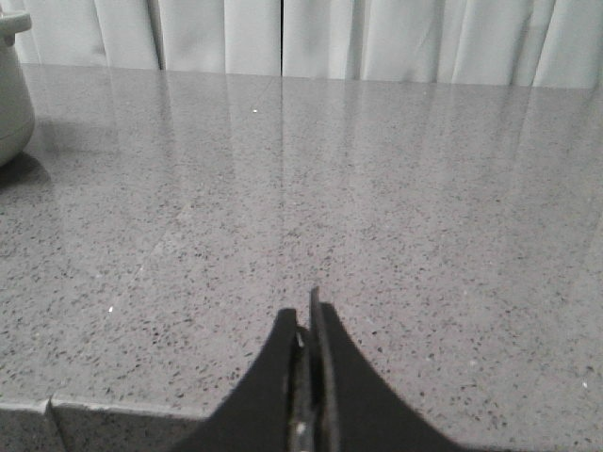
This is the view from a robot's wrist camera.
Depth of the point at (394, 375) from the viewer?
206 mm.
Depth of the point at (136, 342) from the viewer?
220 mm.
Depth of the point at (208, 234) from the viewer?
308 mm.
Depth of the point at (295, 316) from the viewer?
106 mm.
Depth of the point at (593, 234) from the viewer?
318 mm.
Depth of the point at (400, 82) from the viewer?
717 mm.
